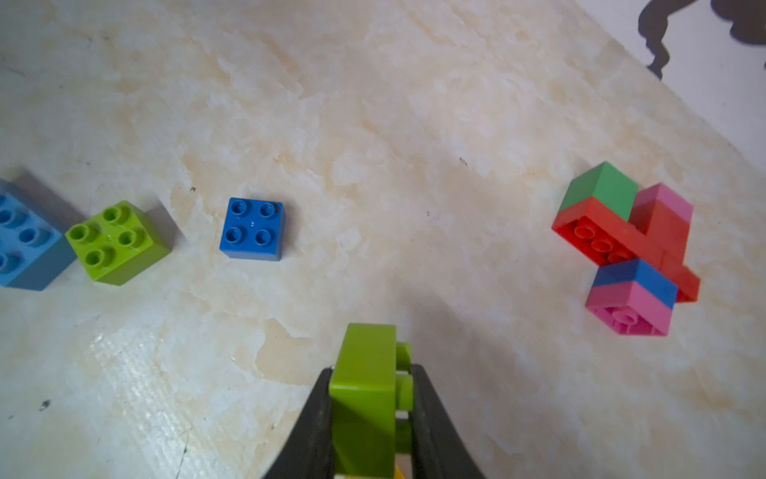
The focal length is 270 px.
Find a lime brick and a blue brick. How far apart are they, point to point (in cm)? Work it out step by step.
Lime brick: at (118, 245), depth ≈ 14.8 cm
Blue brick: at (253, 225), depth ≈ 16.3 cm
Difference in the image plane ≈ 6.9 cm
Depth difference = 16.3 - 14.8 = 1.5 cm
Total distance = √(difference in the image plane² + depth difference²) = √(6.9² + 1.5²) = 7.1 cm
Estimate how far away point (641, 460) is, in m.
0.180
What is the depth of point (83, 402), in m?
0.139
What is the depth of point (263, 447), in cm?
14.7
